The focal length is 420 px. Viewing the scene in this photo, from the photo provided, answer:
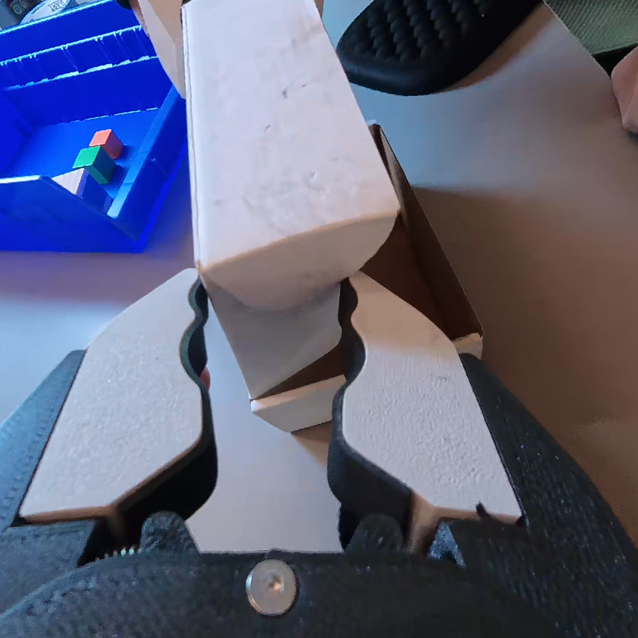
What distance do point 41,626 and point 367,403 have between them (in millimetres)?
58

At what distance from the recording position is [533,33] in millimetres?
328

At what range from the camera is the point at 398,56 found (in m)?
0.328

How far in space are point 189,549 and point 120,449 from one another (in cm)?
2.1

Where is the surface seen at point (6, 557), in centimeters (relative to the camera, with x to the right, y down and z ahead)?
(-4.3, 3.2, 5.3)

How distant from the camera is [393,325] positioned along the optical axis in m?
0.104

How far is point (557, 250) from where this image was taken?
0.247 m

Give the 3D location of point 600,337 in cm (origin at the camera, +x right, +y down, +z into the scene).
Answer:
(13.6, 0.9, 22.2)

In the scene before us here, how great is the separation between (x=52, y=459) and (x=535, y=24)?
421 millimetres

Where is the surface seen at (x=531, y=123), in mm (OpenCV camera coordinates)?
(139, -131, 291)

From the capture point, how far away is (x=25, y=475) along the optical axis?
0.204 feet

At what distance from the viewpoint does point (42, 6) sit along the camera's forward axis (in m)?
0.584

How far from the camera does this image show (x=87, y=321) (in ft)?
1.019

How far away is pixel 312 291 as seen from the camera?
124 mm

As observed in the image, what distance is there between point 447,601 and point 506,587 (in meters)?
0.011

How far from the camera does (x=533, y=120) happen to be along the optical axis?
29.2cm
